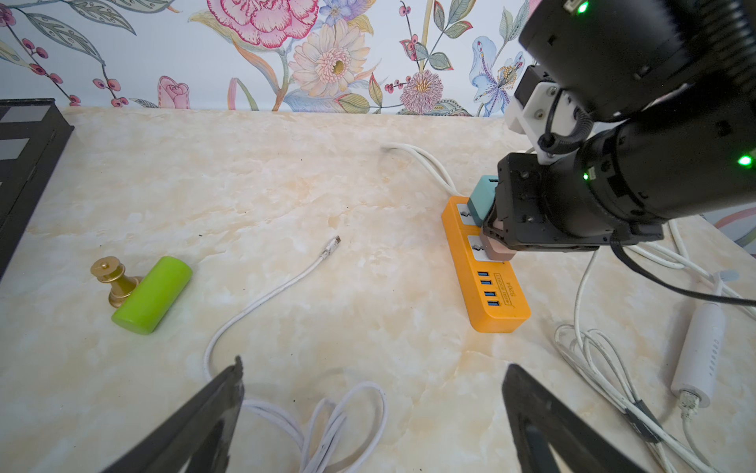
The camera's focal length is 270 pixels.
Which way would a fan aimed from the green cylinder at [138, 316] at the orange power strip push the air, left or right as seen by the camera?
right
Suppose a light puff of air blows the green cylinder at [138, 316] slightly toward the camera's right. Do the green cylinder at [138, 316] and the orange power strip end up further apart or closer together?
closer together
